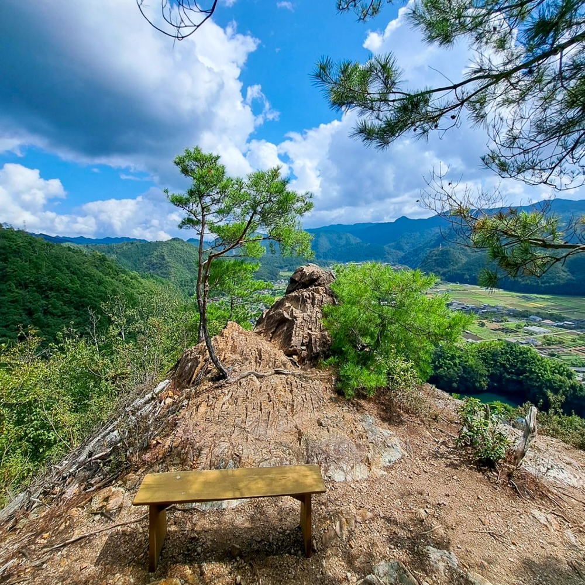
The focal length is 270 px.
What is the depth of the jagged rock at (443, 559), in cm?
237.9
